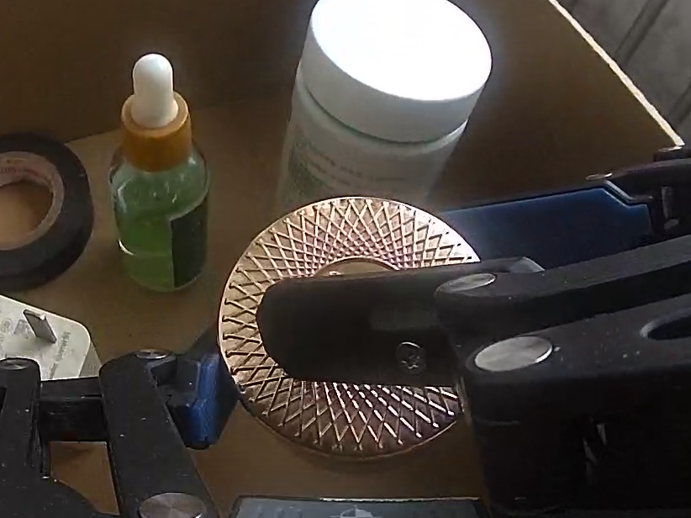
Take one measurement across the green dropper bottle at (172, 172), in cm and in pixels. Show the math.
Physical size ≈ 3.5 cm
Opposite edges: (110, 172), (208, 172)
Size in the image = 208 - 110 = 98 px
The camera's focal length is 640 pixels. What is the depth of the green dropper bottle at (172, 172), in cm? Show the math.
Distance from the camera = focal length × physical size / size in the image = 640 × 3.5 / 98 = 22.9 cm
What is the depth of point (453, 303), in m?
0.076
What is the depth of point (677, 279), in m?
0.066
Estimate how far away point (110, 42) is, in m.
0.245
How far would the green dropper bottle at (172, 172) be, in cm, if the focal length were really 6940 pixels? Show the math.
Distance from the camera = focal length × physical size / size in the image = 6940 × 3.5 / 98 = 247.9 cm
